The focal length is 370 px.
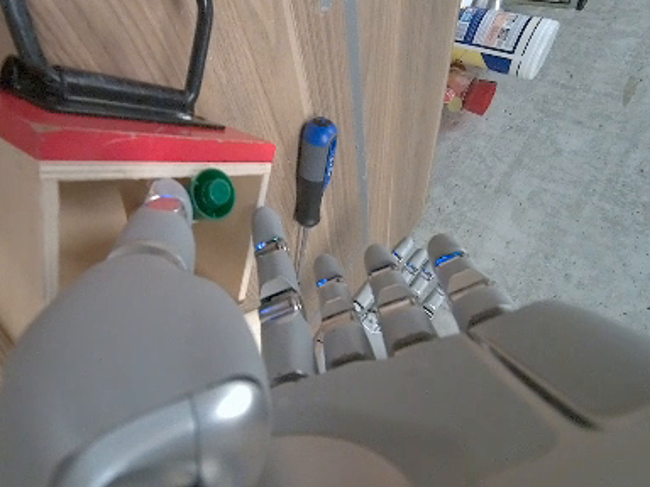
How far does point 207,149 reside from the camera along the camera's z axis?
5.87 inches

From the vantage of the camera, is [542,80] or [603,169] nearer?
[603,169]

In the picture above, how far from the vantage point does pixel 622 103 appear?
1.083 m

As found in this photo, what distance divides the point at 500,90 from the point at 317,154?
0.978 meters

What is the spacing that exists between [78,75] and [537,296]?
90.4 centimetres

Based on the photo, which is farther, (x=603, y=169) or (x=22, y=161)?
(x=603, y=169)

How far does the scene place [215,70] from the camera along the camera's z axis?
25.3 cm

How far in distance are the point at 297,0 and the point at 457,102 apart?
806mm

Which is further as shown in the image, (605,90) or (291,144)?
(605,90)

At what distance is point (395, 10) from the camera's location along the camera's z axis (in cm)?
43.6

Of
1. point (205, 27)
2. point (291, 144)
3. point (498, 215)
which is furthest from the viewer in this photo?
point (498, 215)

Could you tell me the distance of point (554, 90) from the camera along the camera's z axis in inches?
44.73

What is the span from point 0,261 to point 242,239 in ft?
0.354

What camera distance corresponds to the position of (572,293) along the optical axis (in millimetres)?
853

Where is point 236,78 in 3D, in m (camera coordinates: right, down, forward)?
(-0.067, -0.110, 0.272)

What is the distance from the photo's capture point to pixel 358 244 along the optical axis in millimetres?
658

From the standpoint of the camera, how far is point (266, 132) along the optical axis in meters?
0.327

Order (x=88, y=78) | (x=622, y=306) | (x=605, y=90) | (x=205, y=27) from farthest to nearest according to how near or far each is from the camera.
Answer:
1. (x=605, y=90)
2. (x=622, y=306)
3. (x=205, y=27)
4. (x=88, y=78)

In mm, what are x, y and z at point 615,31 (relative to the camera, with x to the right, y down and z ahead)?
(767, -525, 1212)

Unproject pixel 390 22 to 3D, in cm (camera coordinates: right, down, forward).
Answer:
(6.4, -21.6, 43.5)

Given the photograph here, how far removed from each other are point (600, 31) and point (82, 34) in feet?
4.664

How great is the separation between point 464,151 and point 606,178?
0.977 feet

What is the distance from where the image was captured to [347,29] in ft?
1.218
